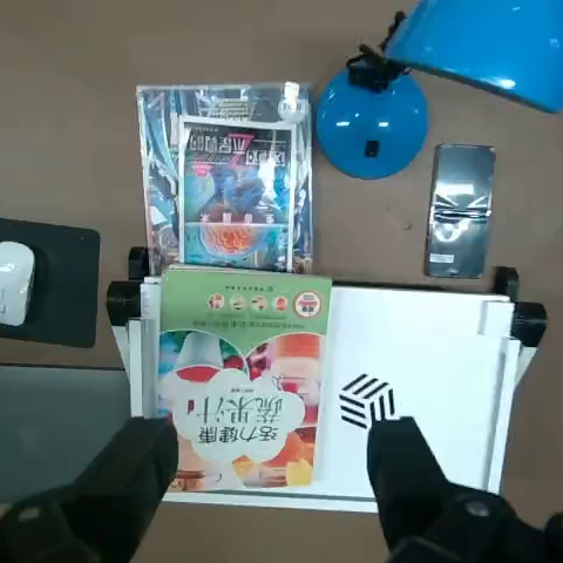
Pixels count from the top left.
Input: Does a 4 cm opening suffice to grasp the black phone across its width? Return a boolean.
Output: false
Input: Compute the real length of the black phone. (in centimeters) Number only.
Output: 16.8
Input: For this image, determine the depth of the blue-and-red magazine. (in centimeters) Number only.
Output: 55.0
